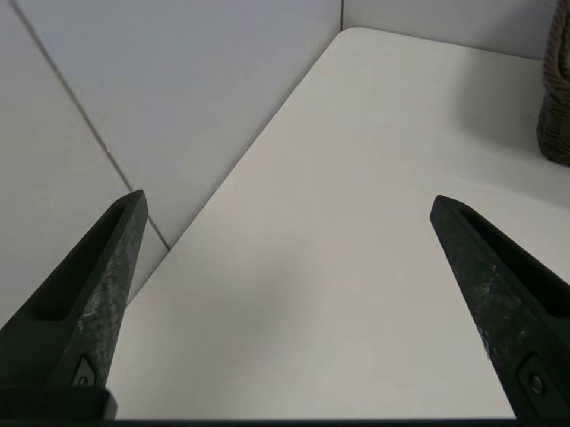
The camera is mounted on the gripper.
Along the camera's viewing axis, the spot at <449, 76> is 0.465 meters out.
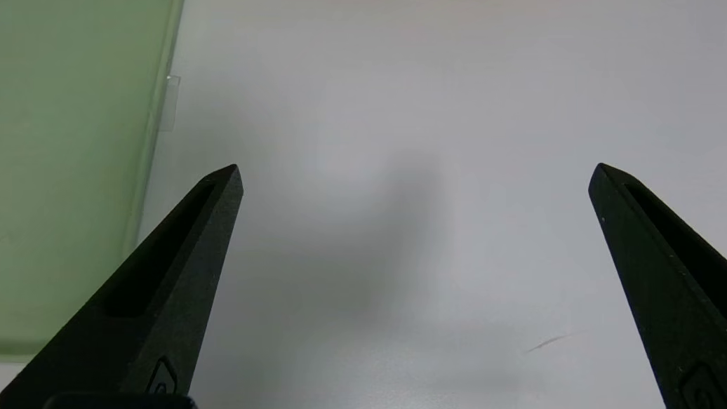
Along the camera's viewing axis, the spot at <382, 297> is 0.218 meters out.
